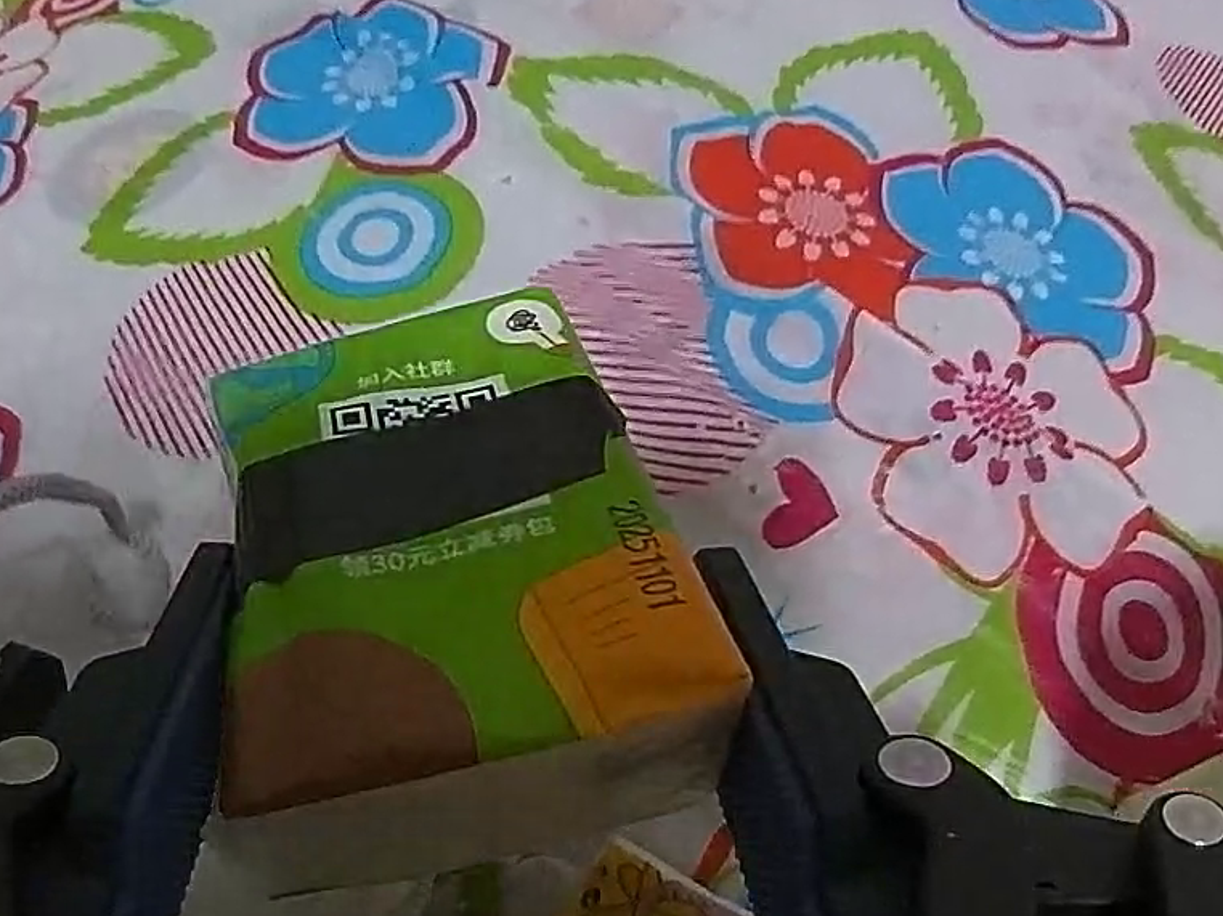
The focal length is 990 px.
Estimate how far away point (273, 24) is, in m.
0.290
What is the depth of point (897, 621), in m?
0.153
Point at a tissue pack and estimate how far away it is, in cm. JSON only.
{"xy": [477, 587], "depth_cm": 9.6}
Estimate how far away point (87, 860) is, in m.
0.067
